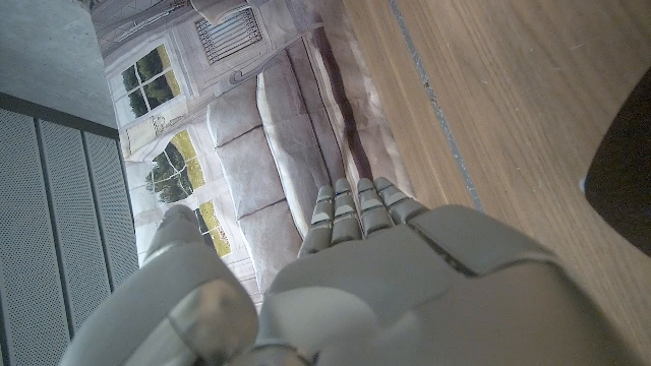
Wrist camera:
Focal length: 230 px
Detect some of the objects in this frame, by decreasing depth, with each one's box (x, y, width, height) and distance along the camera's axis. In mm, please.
gray perforated panel: [83, 132, 55, 157], 1338 mm
gray perforated panel: [39, 121, 71, 209], 1157 mm

